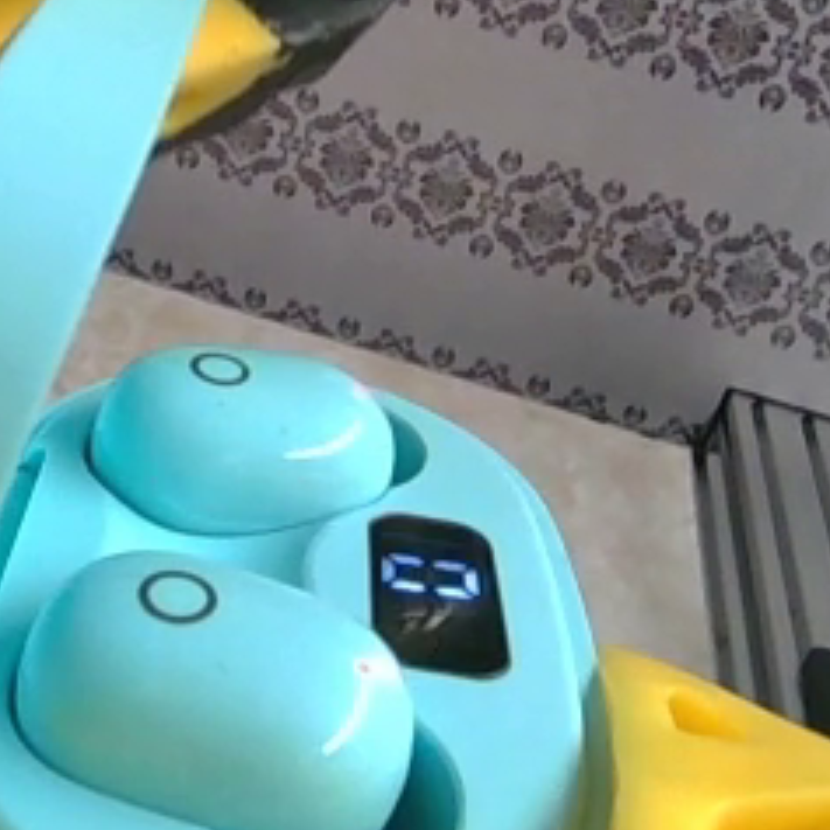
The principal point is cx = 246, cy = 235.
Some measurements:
Locate the blue earbud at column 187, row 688 in 3D relative to the camera. Output x, y, z in m, where the axes are x forward, y left, z up.
(0.069, 0.003, -0.023)
Write the position of the small display relative to the camera as x, y, z, in m, using the axes x forward, y left, z up.
(0.085, -0.012, -0.023)
